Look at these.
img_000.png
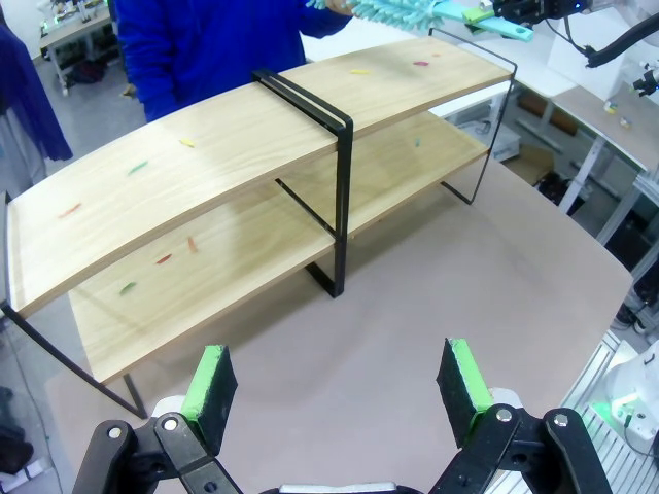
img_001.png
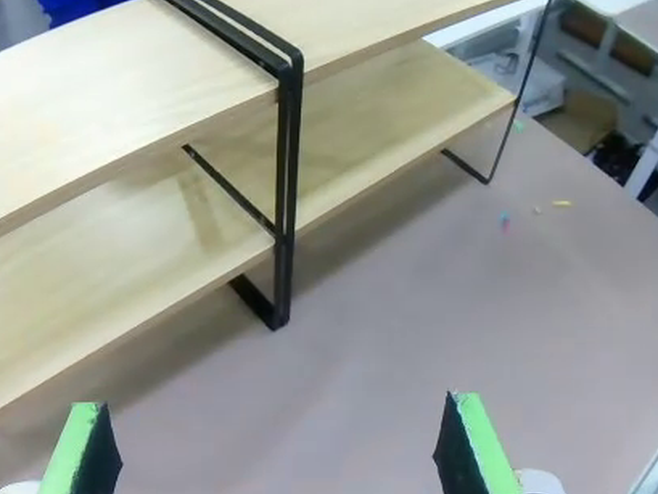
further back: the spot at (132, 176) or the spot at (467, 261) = the spot at (467, 261)
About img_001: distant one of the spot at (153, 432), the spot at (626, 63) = the spot at (626, 63)
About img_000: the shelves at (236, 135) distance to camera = 0.419 meters
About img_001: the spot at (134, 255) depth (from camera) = 0.534 meters
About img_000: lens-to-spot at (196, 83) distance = 0.682 meters
